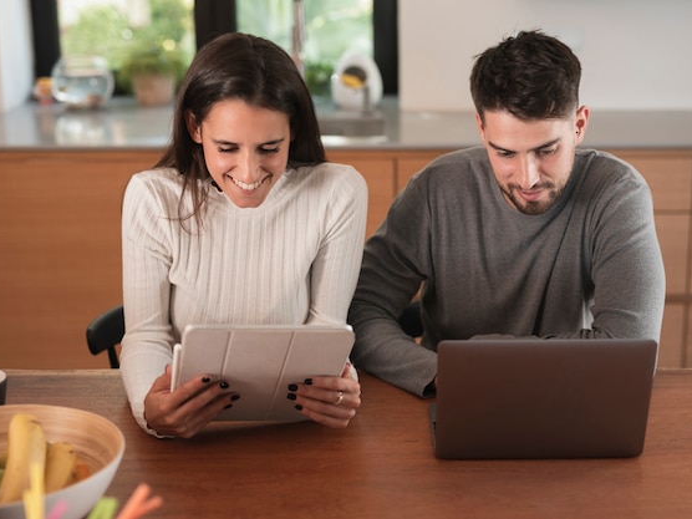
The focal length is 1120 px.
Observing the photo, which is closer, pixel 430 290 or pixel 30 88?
pixel 430 290

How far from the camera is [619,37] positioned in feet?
11.6

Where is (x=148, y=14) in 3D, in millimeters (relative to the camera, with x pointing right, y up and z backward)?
(-666, 827, -3782)

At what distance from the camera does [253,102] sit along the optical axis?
1726 mm

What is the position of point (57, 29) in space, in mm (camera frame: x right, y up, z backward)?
(-985, 787, -3836)

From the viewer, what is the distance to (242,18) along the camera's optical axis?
12.4ft

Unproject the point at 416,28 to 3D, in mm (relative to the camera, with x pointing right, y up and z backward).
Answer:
(224, 736, -3557)

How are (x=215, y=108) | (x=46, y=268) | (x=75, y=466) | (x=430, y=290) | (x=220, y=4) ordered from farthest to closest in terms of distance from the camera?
(x=220, y=4), (x=46, y=268), (x=430, y=290), (x=215, y=108), (x=75, y=466)

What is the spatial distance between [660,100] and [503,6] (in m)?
0.59

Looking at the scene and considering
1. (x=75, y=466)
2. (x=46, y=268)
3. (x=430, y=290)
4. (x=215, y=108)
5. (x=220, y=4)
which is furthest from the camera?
(x=220, y=4)

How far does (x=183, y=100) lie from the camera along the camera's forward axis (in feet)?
5.87

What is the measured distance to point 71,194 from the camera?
10.2 feet

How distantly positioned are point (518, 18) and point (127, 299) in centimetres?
213

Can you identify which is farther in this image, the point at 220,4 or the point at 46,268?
the point at 220,4

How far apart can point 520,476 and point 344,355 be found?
0.28 metres

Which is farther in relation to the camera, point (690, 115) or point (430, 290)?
point (690, 115)

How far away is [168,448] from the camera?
1.55m

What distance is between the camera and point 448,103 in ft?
11.9

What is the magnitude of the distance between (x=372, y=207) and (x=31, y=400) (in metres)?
1.54

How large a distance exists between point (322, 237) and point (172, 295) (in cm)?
27

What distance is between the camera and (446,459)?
150 centimetres

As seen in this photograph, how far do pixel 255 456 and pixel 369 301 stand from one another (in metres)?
0.52

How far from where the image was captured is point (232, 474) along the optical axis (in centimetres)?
147
